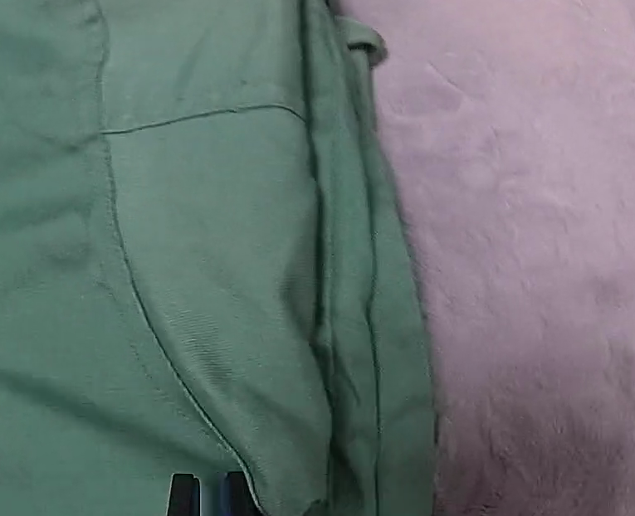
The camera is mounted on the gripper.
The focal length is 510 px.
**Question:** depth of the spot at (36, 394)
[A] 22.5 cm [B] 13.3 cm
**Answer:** [B]

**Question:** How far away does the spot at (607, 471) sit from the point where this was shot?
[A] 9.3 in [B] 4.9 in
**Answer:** [B]

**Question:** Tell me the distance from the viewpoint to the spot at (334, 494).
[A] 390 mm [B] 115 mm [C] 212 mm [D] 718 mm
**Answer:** [B]

